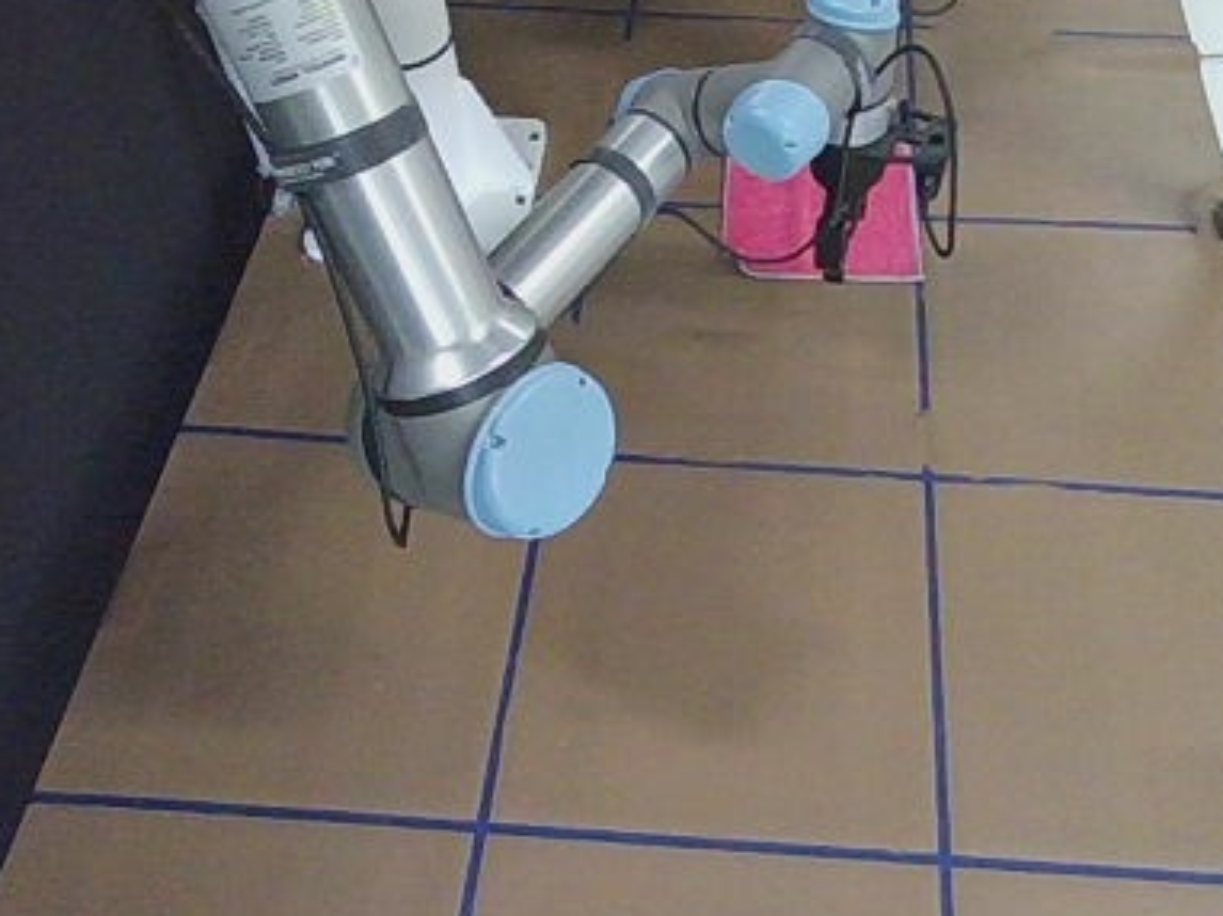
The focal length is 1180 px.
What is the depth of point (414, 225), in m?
0.690
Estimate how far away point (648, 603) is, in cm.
114.8
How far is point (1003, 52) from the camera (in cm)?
167.9
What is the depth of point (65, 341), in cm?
119.3
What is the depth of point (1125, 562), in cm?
118.2
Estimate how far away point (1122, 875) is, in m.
1.000
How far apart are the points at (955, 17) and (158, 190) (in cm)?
109.9
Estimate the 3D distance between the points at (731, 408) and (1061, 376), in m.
0.372
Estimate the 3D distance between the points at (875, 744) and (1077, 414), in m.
0.456
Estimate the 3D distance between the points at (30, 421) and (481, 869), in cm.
61.7
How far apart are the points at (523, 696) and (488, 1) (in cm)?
111.8
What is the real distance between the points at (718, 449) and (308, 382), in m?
0.462
